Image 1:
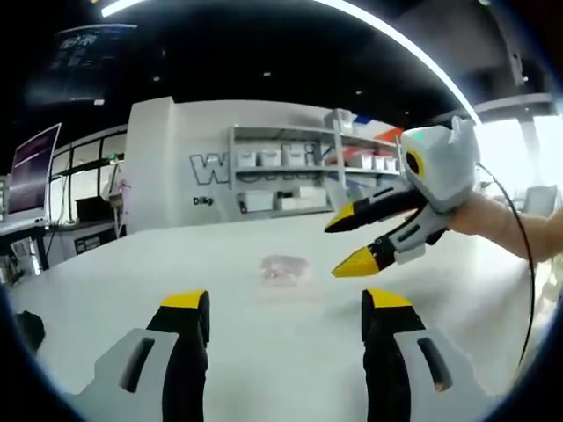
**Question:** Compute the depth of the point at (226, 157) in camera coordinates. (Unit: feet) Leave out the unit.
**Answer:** 10.0

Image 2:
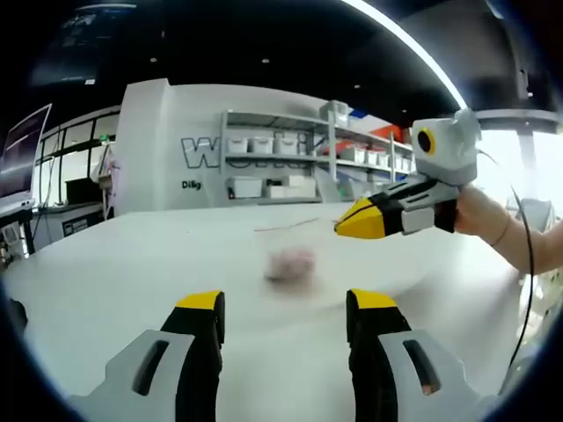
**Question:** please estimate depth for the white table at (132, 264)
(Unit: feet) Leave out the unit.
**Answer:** 0.8

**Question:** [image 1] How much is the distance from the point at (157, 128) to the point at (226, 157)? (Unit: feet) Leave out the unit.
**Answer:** 4.8

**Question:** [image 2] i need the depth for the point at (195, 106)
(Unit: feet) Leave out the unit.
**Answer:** 8.8

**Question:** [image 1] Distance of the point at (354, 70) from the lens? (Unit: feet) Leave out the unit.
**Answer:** 8.3

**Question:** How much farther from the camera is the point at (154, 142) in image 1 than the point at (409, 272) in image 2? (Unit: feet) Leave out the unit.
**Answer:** 7.3

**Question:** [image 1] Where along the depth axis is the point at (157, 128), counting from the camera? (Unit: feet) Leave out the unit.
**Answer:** 8.2

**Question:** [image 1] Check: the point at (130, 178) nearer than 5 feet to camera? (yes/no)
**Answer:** No

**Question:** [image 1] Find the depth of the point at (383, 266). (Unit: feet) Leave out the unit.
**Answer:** 0.6

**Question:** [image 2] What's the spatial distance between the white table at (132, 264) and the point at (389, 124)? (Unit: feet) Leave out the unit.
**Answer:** 16.7

